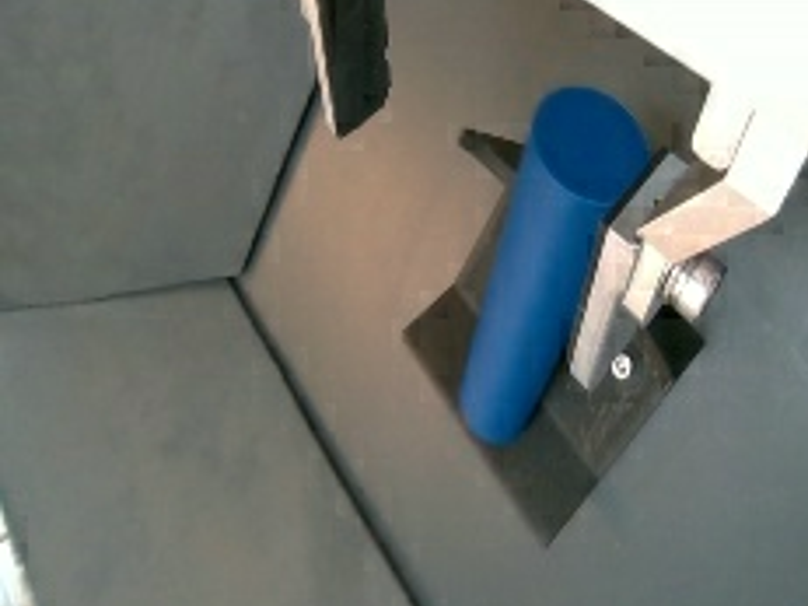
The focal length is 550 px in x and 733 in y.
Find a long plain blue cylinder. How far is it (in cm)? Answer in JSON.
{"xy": [582, 155], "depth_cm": 17.5}
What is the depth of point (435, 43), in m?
0.33
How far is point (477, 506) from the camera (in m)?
0.34
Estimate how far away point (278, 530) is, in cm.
38.9
